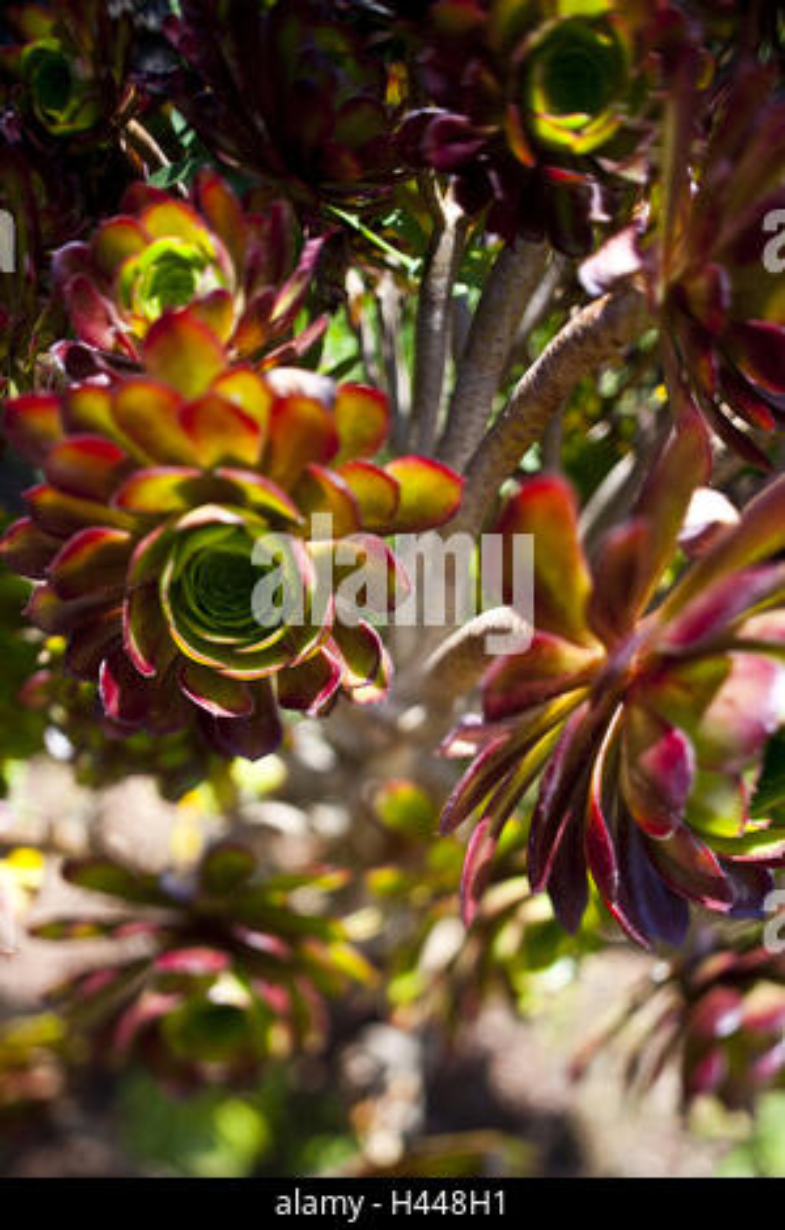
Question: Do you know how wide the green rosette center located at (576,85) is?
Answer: 48 mm wide.

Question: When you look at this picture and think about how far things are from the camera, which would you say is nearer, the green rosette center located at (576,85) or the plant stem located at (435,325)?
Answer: It's the green rosette center.

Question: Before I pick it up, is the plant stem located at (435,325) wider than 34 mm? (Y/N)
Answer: N

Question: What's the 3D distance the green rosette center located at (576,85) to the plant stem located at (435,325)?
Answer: Looks like 165 mm.

